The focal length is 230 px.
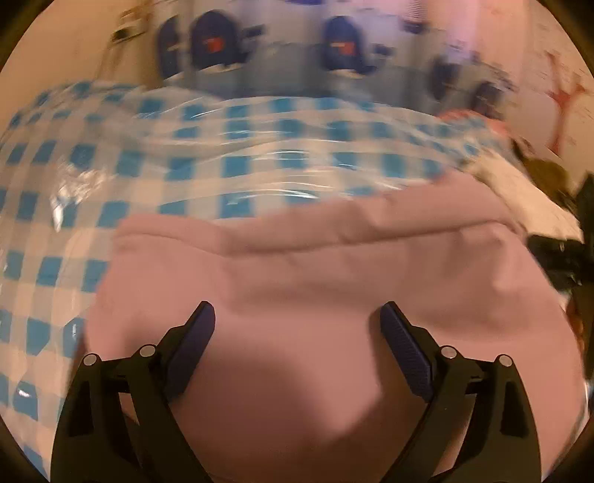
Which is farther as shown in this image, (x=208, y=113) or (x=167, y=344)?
(x=208, y=113)

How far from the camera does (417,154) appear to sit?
1.530 ft

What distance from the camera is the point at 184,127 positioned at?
0.404 m

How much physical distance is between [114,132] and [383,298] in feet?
1.641

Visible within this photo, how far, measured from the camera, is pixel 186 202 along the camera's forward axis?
1.151 feet

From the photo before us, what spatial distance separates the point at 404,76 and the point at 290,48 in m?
0.417

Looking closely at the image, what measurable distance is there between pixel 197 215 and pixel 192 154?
0.478 ft

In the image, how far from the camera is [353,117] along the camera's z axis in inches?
18.73

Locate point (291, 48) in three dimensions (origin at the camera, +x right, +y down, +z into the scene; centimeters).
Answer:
(-1.1, -60.2, 52.6)

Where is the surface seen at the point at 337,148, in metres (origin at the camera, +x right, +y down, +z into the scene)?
(0.090, -0.196, 0.451)

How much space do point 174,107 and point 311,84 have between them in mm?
435

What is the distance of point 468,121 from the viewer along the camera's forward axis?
2.121ft

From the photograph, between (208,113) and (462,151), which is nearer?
(208,113)

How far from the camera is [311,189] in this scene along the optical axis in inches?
15.49

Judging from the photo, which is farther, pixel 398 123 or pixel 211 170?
pixel 398 123

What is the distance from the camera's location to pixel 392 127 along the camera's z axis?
0.490 metres

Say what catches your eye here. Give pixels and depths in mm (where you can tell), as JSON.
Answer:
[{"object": "blue cartoon-print fabric", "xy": [282, 48], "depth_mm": 516}, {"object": "large pink garment", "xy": [334, 282]}, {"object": "blue-and-white checked cover", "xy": [208, 164], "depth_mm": 401}]

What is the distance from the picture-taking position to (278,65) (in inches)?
21.82
